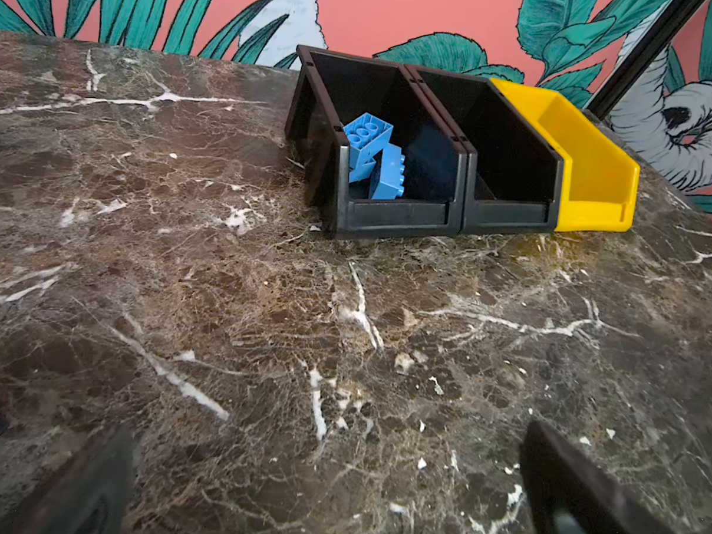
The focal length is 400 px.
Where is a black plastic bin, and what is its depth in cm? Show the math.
Location: (347, 85)
Endpoints: (286, 136), (467, 163)
Size in pixels = √((467 - 286)² + (163 - 136)²) = 183 px
Real size ≈ 17.8 cm
Distance from the camera = focal length · real size / size in pixels = 400 · 17.8 / 183 = 38.9 cm
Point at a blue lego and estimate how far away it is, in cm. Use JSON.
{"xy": [371, 132], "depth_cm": 37.3}
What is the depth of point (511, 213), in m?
0.37
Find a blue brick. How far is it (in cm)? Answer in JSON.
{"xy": [386, 183], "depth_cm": 35.2}
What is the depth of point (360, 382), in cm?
25.8
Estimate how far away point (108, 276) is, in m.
0.26
